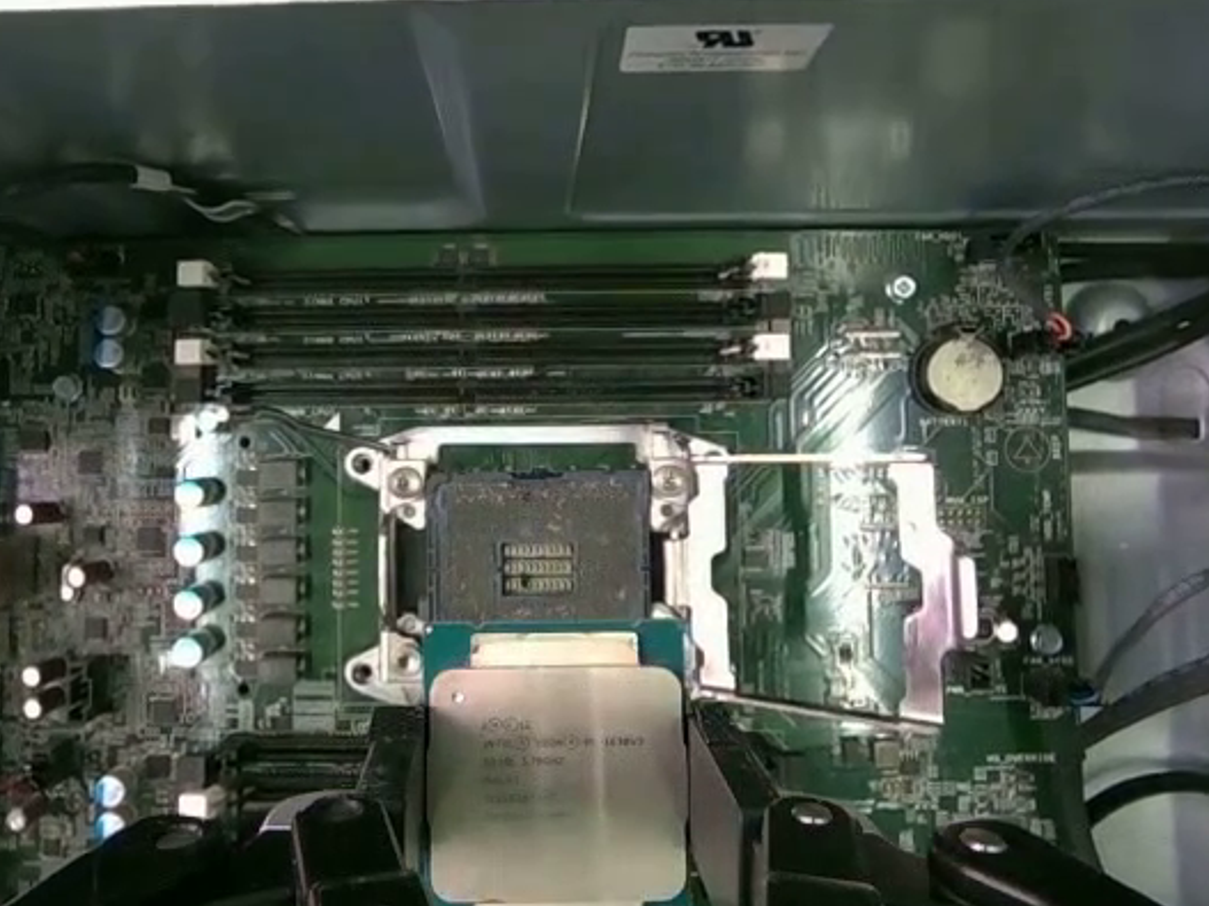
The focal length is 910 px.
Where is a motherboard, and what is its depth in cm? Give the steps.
Pixel: (274, 455)
Endpoints: (32, 560), (1068, 525)
Apparent span = √((1068 - 32)² + (560 - 525)²) = 1037 px
Actual span ≈ 28.0 cm
Distance = focal length × actual span / apparent span = 910 × 28.0 / 1037 = 24.6 cm
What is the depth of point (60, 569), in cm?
24.6
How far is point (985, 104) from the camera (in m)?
0.163
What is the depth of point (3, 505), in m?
0.247
